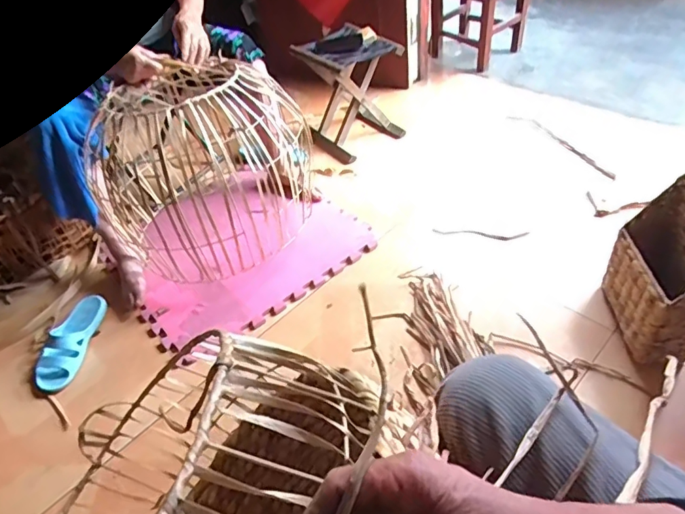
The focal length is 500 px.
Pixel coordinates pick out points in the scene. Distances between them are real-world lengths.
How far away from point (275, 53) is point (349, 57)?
61.8 centimetres

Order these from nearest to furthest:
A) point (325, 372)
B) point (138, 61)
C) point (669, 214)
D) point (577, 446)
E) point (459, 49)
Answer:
point (577, 446), point (325, 372), point (669, 214), point (138, 61), point (459, 49)

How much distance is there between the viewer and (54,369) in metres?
1.109

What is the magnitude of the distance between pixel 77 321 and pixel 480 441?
1084 millimetres

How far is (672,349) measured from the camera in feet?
3.153

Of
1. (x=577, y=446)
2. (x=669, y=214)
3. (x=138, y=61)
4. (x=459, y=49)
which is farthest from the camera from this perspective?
(x=459, y=49)

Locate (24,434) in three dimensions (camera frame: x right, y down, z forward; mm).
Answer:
(-661, 368, 1042)

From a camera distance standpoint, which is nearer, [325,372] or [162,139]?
[325,372]

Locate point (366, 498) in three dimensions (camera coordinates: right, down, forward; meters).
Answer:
(0.014, 0.140, 0.291)

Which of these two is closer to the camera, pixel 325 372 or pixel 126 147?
pixel 325 372

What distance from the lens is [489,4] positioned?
1.820 m

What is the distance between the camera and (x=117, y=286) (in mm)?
1307

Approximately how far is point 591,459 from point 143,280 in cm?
109.9

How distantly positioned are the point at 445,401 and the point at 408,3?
165.1 cm

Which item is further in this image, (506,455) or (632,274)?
(632,274)

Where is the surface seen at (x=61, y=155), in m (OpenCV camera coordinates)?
(-0.639, -0.231, 1.141)

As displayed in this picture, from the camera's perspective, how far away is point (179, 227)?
1083 mm

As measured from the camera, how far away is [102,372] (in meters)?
1.096

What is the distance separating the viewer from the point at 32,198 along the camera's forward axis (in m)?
1.229

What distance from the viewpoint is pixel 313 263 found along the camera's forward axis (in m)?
1.290

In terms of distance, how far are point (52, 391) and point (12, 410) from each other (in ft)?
0.291

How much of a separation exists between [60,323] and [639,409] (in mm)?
1301

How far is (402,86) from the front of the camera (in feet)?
6.290
